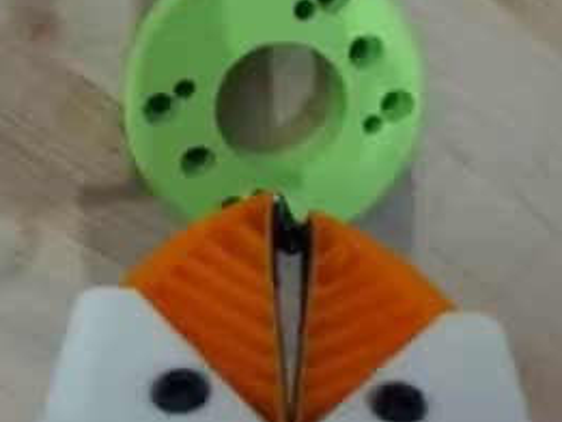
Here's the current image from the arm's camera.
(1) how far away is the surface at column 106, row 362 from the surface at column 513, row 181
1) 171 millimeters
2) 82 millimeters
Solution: 1
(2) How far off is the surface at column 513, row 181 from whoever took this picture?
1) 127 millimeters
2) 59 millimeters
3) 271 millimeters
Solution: 3
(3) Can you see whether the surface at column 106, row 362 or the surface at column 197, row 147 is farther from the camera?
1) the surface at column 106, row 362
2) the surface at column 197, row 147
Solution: 2
